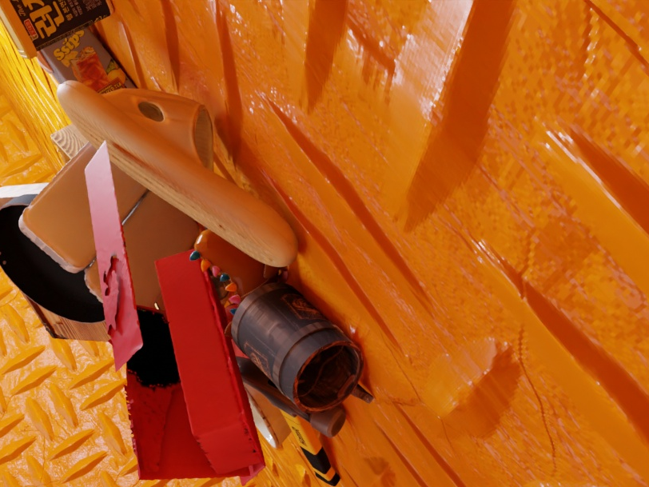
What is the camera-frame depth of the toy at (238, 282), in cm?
71.2
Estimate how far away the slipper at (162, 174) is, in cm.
65.4
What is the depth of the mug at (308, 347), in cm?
68.3
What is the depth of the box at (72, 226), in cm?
88.3
